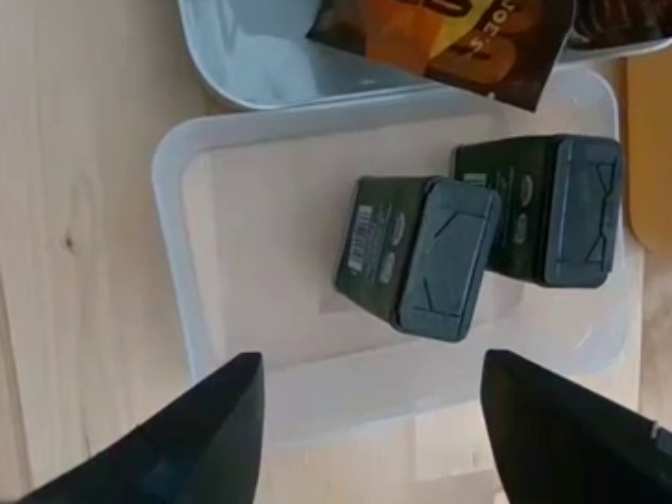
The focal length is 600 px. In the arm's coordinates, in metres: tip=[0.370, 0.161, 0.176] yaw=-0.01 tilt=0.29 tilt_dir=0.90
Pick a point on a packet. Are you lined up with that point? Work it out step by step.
Packet: pixel (466, 28)
Going straight down, the gripper lands at: (269, 269)
Error right in the image ≈ 0.063 m
Error up in the image ≈ 0.094 m
Image right, in the arm's axes = (cos(yaw), sin(yaw)) = (cos(-0.01), sin(-0.01)) = (1.000, -0.010)
Image up, in the arm's axes = (-sin(yaw), cos(yaw)) = (0.010, 1.000)
Move = error right × image right + error up × image up = 0.063 × (1.000, -0.010) + 0.094 × (0.010, 1.000) = (0.064, 0.093) m
Goal = tip + move = (0.370, 0.161) + (0.064, 0.093) = (0.434, 0.254) m
Length of the move = √(0.064² + 0.093²) = 0.113 m
Lined up (within 0.02 m)? 0.113 ≥ 0.02, so no
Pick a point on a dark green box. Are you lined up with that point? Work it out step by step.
Dark green box: pixel (423, 216)
Going straight down, the gripper lands at: (269, 269)
Error right in the image ≈ 0.047 m
Error up in the image ≈ 0.026 m
Image right, in the arm's axes = (cos(yaw), sin(yaw)) = (cos(-0.01), sin(-0.01)) = (1.000, -0.010)
Image up, in the arm's axes = (-sin(yaw), cos(yaw)) = (0.010, 1.000)
Move = error right × image right + error up × image up = 0.047 × (1.000, -0.010) + 0.026 × (0.010, 1.000) = (0.047, 0.026) m
Goal = tip + move = (0.370, 0.161) + (0.047, 0.026) = (0.417, 0.187) m
Length of the move = √(0.047² + 0.026²) = 0.054 m
Lined up (within 0.02 m)? 0.054 ≥ 0.02, so no
